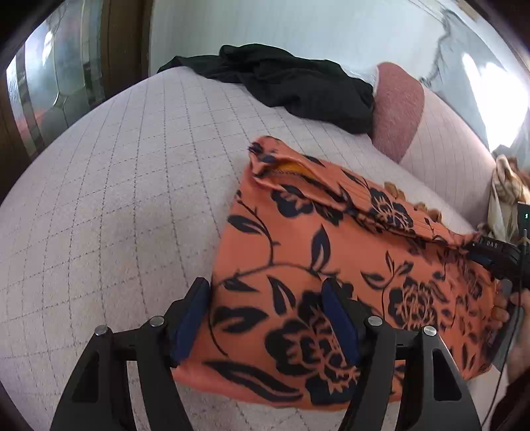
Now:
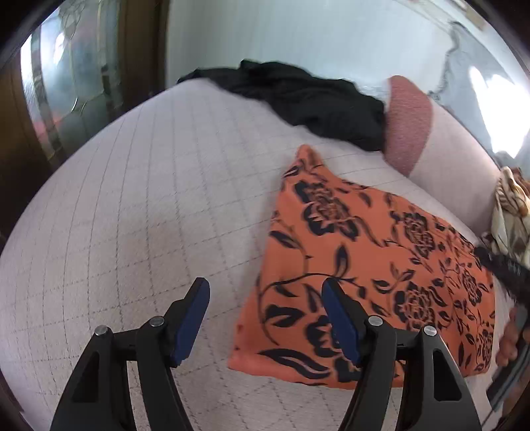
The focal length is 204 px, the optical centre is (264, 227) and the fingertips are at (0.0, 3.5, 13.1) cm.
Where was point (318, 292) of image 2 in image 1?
[288, 287]
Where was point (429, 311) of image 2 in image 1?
[430, 310]
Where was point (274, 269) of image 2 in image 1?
[230, 259]
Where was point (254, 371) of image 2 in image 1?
[201, 386]
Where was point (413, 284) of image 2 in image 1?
[410, 279]
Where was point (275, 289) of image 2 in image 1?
[229, 283]
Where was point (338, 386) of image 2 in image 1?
[314, 408]
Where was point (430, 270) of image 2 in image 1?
[428, 262]
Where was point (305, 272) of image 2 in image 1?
[271, 262]
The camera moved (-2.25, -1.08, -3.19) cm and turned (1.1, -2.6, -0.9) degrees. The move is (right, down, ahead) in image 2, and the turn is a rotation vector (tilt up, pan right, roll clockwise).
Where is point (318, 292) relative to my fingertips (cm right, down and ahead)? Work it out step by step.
In image 1: (288, 287)
Lens distortion: too large to triangulate
Estimated depth ~ 14.7 cm
Right of the camera ~ 4.2 cm
Down from the camera ~ 5.0 cm
From the fingertips = (right, down, depth) - fingertips = (4.2, 5.0, 14.7) - (0.0, 3.5, 13.1) = (4.2, 1.5, 1.6) cm
Would closing now pinch that exact spot? no
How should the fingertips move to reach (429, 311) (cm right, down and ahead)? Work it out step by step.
In image 1: (430, 310)
Lens distortion: too large to triangulate
Estimated depth ~ 16.5 cm
Right of the camera ~ 19.5 cm
Down from the camera ~ 9.8 cm
From the fingertips = (right, down, depth) - fingertips = (19.5, 9.8, 16.5) - (0.0, 3.5, 13.1) = (19.5, 6.3, 3.4) cm
Would closing now pinch that exact spot? no
